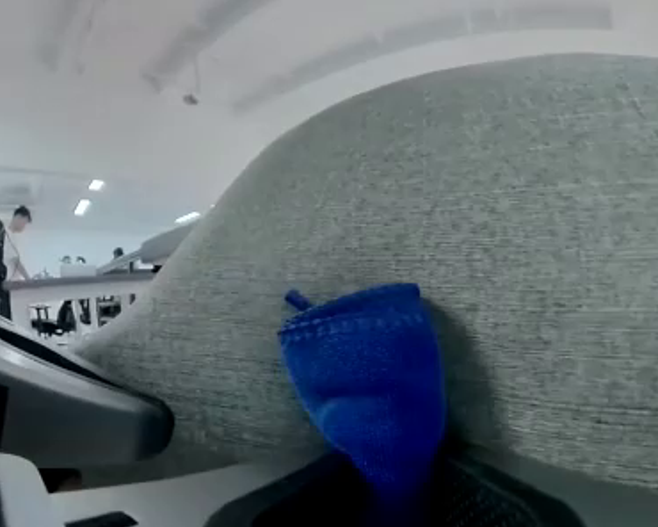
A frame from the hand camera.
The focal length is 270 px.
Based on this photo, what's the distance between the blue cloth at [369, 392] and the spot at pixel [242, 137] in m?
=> 5.7m
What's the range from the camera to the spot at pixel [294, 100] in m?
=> 4.3m
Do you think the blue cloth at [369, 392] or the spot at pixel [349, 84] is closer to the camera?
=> The blue cloth at [369, 392]
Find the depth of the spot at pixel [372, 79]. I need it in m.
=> 3.8m
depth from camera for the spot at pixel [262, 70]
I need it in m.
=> 3.7m
